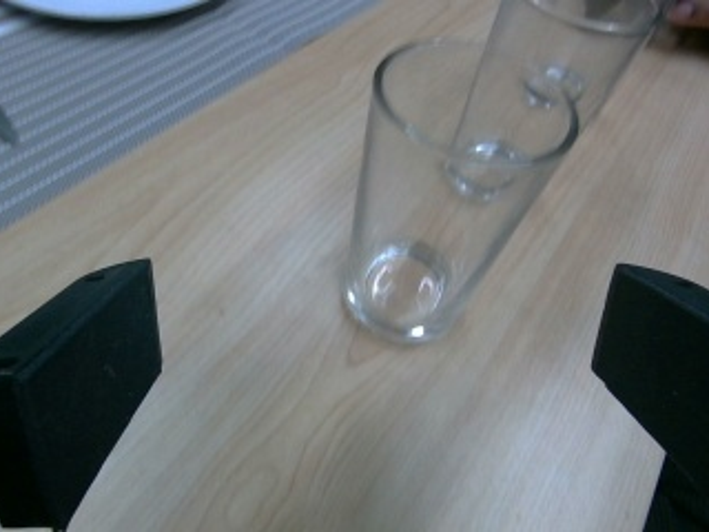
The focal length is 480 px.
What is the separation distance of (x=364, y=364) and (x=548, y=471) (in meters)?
0.09

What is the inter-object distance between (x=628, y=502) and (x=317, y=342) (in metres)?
0.14

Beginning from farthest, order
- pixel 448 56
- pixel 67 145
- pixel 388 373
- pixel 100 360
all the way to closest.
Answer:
pixel 67 145, pixel 388 373, pixel 448 56, pixel 100 360

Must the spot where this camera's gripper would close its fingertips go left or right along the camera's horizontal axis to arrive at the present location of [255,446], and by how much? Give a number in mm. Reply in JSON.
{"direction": "left", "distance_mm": 43}

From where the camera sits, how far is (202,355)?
7.99 inches

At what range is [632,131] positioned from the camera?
13.37 inches

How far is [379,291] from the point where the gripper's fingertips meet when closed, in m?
0.08

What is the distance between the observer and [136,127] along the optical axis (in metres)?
0.28

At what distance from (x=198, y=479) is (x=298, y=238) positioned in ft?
0.40

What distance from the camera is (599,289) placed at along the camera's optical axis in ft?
0.83

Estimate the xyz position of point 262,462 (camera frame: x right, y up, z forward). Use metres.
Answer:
(-0.035, -0.075, 0.182)

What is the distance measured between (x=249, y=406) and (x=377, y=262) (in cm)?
7.9

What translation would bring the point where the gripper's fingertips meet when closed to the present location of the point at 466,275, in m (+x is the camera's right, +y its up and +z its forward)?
(0.036, 0.003, 0.065)

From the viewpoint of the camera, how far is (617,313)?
0.296 feet

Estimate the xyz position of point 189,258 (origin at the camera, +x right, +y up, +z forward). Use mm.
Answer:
(-81, 4, 230)

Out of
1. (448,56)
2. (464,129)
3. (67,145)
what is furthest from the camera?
(67,145)

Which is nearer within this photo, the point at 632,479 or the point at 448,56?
the point at 448,56

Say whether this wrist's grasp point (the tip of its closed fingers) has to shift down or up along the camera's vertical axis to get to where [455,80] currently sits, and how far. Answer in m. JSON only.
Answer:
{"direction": "up", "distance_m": 0.073}

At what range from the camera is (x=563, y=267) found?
0.26 m

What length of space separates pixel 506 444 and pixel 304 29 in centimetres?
31.5

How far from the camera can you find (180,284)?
221 mm

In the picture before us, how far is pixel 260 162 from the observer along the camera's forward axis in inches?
10.78

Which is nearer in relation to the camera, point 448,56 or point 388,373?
point 448,56

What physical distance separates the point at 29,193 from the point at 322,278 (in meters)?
0.16

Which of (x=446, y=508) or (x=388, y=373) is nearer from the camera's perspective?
(x=446, y=508)

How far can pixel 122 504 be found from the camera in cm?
16.7

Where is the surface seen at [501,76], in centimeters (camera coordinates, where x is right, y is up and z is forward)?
(5.1, 6.6, 16.9)
